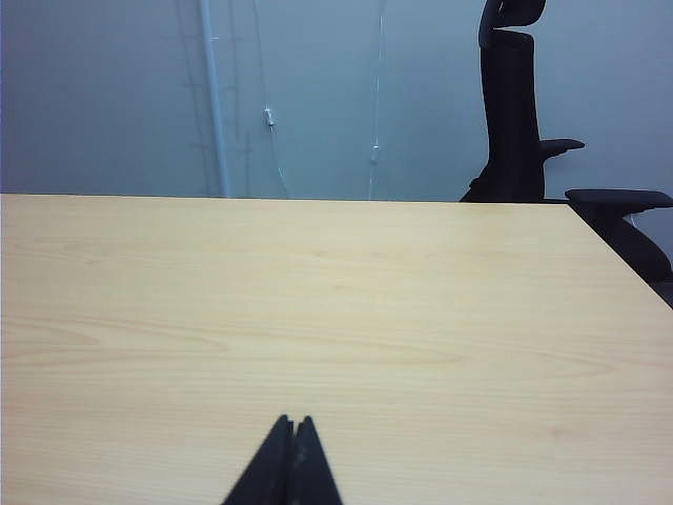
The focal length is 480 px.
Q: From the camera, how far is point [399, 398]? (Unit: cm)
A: around 35.4 centimeters
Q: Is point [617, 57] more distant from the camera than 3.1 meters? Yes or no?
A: no
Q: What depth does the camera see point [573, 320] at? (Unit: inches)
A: around 17.8 inches
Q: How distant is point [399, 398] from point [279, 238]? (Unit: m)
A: around 0.323 meters
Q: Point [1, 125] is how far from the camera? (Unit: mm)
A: around 1868 millimeters
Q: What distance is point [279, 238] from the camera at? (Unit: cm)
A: around 62.5 centimeters
